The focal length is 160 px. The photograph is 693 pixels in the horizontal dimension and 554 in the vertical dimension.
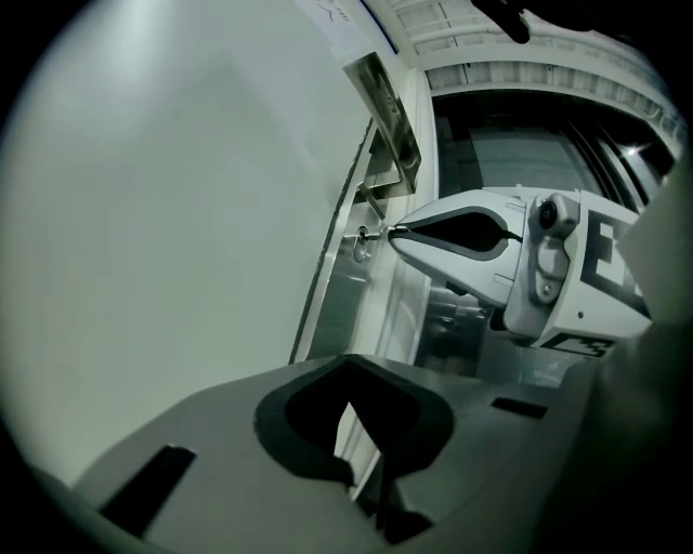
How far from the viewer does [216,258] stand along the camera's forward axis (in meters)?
0.077

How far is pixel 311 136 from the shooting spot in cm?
11.6

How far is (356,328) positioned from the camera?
0.177m

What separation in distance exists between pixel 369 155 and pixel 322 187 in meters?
0.080

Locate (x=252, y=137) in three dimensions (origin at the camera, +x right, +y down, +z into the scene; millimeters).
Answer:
(-62, -91, 80)

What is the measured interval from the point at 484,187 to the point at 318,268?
0.844m

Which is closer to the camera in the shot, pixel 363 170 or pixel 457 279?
pixel 457 279

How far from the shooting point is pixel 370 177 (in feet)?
0.533

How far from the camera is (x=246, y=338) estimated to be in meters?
0.094

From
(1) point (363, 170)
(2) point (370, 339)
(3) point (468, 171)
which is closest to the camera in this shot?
(1) point (363, 170)

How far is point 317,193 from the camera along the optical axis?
0.131 m

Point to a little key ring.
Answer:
(357, 248)

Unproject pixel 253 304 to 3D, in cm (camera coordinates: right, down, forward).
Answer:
(-6.0, 2.0, 9.8)

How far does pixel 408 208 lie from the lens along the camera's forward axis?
0.223 meters

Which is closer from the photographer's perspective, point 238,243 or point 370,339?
point 238,243

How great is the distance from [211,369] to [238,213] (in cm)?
9.7

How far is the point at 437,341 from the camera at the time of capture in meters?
0.413

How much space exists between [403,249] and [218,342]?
0.482 ft
